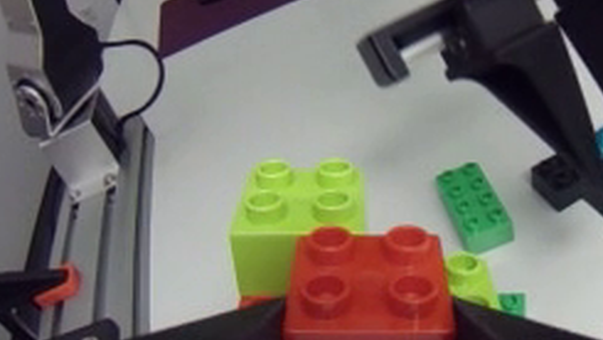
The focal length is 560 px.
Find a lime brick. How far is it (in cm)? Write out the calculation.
Position in the image: (291, 200)
Edge pixels: (229, 229), (364, 224)
Size in pixels = sqrt((364 - 229)^2 + (229 - 224)^2) = 135 px
Real size: about 3.2 cm
Distance from the camera = focal length * real size / size in pixels = 560 * 3.2 / 135 = 13.3 cm
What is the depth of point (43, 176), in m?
1.88
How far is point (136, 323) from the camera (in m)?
0.35
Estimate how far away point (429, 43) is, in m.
0.20
